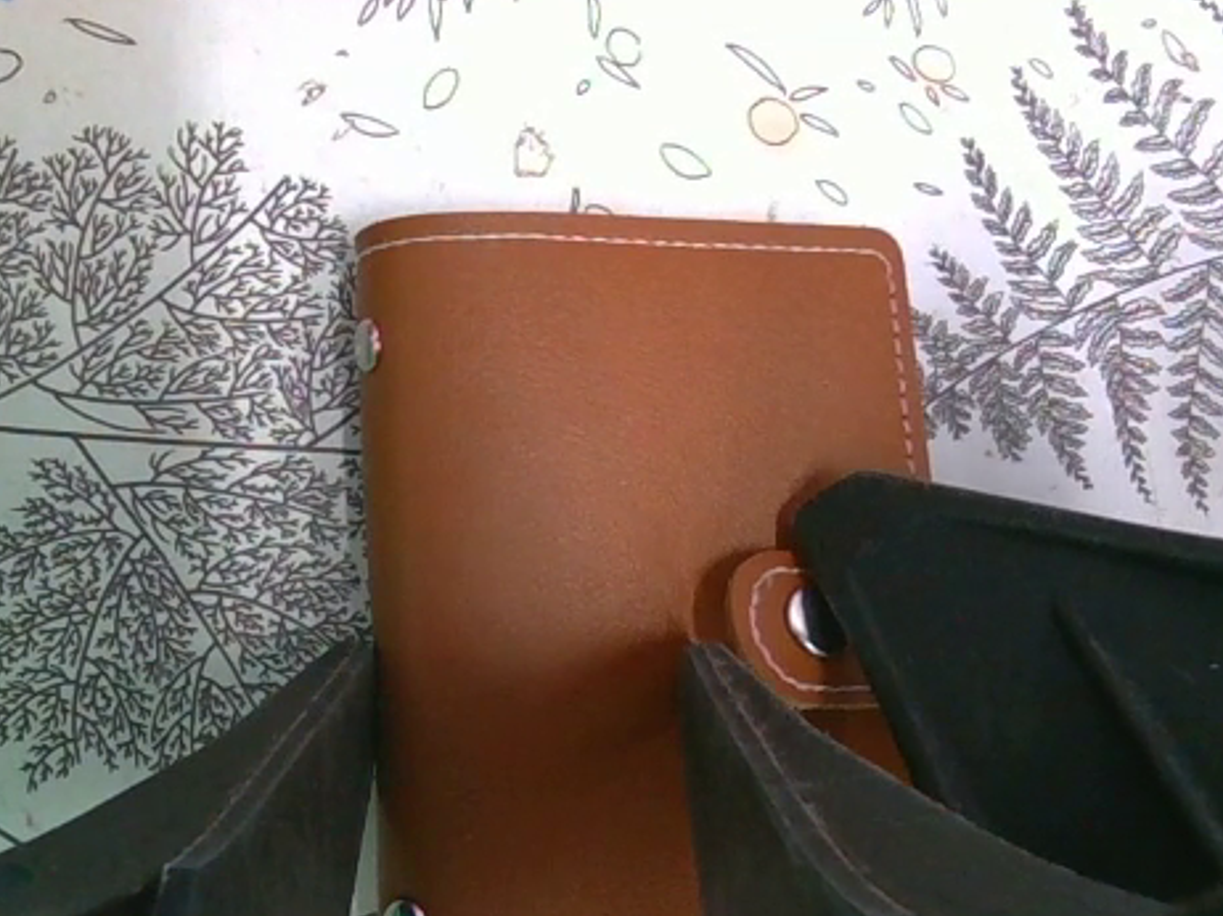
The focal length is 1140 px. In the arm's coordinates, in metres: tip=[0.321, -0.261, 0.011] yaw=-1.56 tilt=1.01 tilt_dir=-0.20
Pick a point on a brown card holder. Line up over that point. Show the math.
Brown card holder: pixel (639, 377)
Going straight down, the gripper lands at: (531, 666)
Offset right in the picture ≈ 0.012 m
Offset up in the picture ≈ 0.038 m
Picture right, in the arm's axes = (cos(yaw), sin(yaw)) = (cos(-1.56), sin(-1.56)) = (0.011, -1.000)
Picture up, in the arm's axes = (-sin(yaw), cos(yaw)) = (1.000, 0.011)
Move = offset right * picture right + offset up * picture up = 0.012 * (0.011, -1.000) + 0.038 * (1.000, 0.011) = (0.038, -0.012) m
Goal = tip + move = (0.321, -0.261) + (0.038, -0.012) = (0.359, -0.273) m
Length of the move = sqrt(0.038^2 + (-0.012)^2) = 0.040 m
Lined up to begin with (within 0.02 m)? 0.040 >= 0.02, so no
